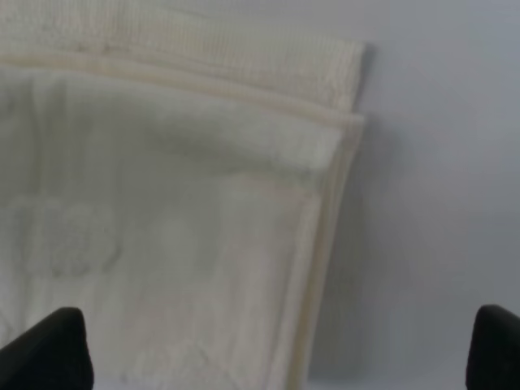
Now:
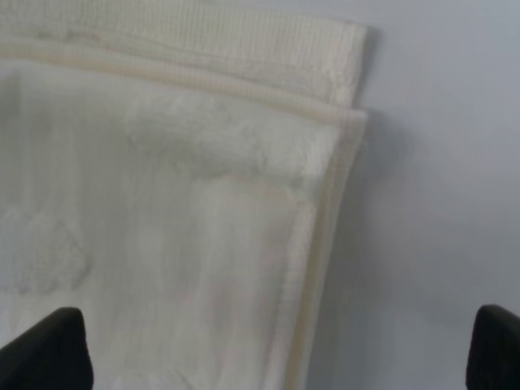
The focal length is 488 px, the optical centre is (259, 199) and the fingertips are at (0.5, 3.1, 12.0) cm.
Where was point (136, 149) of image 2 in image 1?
[164, 148]
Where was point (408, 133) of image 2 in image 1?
[401, 134]
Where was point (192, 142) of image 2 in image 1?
[215, 141]
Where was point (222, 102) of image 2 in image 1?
[240, 107]
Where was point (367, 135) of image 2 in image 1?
[366, 136]
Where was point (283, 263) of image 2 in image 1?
[292, 247]
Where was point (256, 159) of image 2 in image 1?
[269, 156]
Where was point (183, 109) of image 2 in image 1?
[207, 112]
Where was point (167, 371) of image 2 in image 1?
[187, 345]
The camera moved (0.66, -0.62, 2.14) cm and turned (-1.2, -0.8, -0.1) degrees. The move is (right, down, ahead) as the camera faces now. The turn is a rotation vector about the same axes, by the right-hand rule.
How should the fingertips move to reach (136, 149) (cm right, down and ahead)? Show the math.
Same point in image 1: (164, 148)
Lens distortion: small
Corrected for the turn = (164, 148) rotated by (1.2, 0.8, 0.1) degrees = (171, 138)
Parallax in x = 171 - 136 = 35 px
Pixels from centre = 171 - 259 = -88 px
Depth = (focal length * move right - pixels from centre * move ahead) / parallax = (488 * 0.66 - (-88) * 2.14) / 35 = (322.08 - (-188.32)) / 35 = 510.4 / 35 = 14.6 cm
Right of the camera = (x - centre x) * depth / focal length = (136 - 259) * 14.6 / 488 = -3.7 cm
Down from the camera = (y - centre y) * depth / focal length = (149 - 199) * 14.6 / 488 = -1.5 cm
Offset = (right, down, depth) - fingertips = (-3.7, -1.5, 14.6) - (0.5, 3.1, 12.0) = (-4.2, -4.6, 2.6) cm
Between the fingers? no
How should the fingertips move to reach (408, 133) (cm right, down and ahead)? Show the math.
Same point in image 1: (401, 134)
Lens distortion: small
Corrected for the turn = (401, 134) rotated by (1.2, 0.8, 0.1) degrees = (409, 124)
Parallax in y = 124 - 133 = -9 px, too small to triangulate
Estimated depth ≈ 14.5 cm
Right of the camera = (x - centre x) * depth / focal length = (408 - 259) * 14.5 / 488 = 4.4 cm
Down from the camera = (y - centre y) * depth / focal length = (133 - 199) * 14.5 / 488 = -2.0 cm
Offset = (right, down, depth) - fingertips = (4.4, -2.0, 14.5) - (0.5, 3.1, 12.0) = (3.9, -5.1, 2.5) cm
Between the fingers? no
